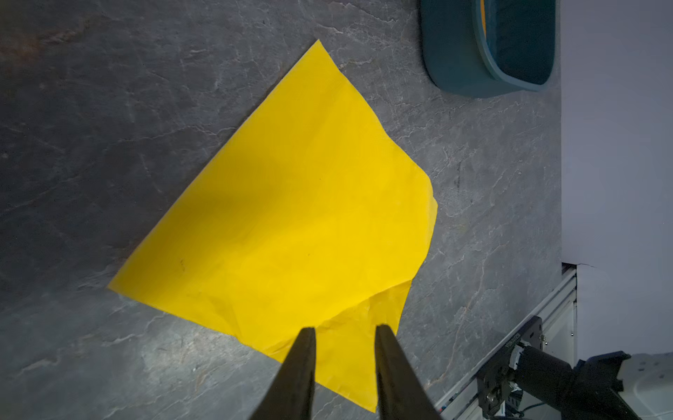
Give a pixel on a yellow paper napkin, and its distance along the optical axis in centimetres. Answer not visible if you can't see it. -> x=291, y=218, 17.7 centimetres
